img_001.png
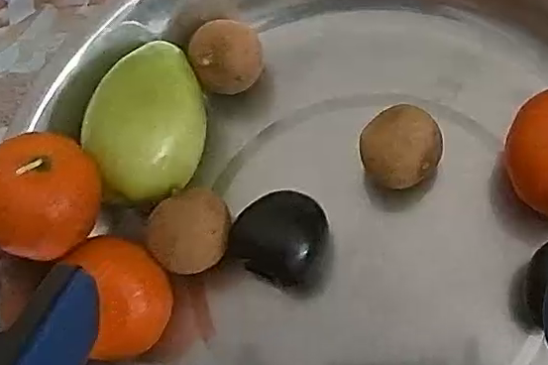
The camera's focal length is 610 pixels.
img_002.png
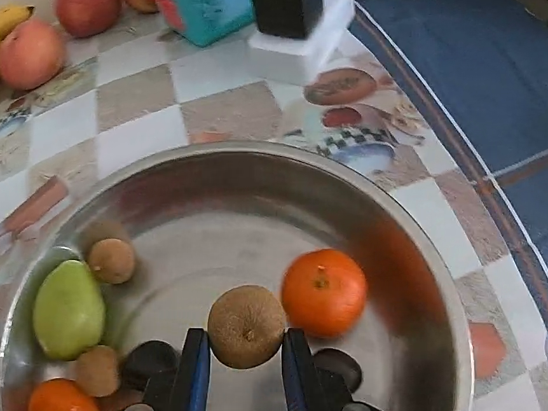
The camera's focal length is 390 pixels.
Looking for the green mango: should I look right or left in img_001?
left
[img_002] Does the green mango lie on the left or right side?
left
